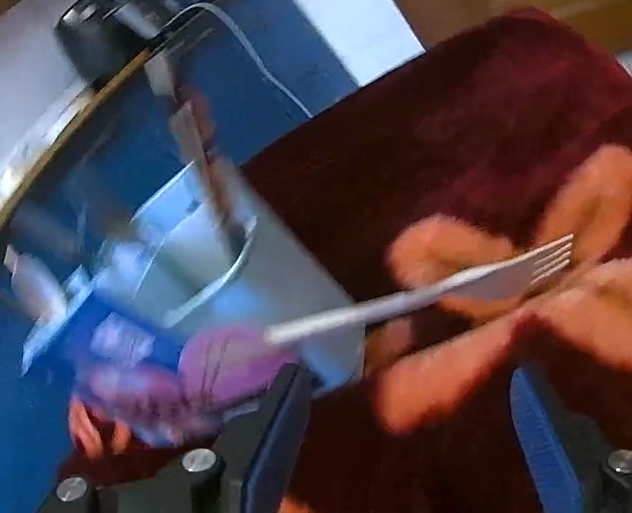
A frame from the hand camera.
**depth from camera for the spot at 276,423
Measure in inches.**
3.7

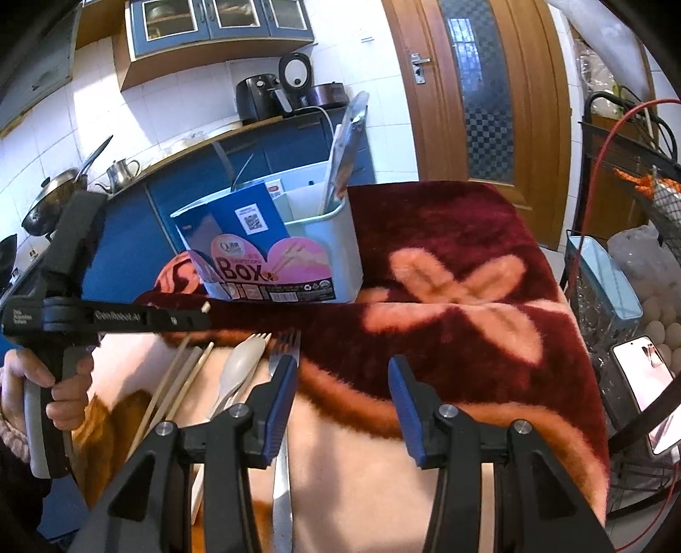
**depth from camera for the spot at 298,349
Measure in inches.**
7.6

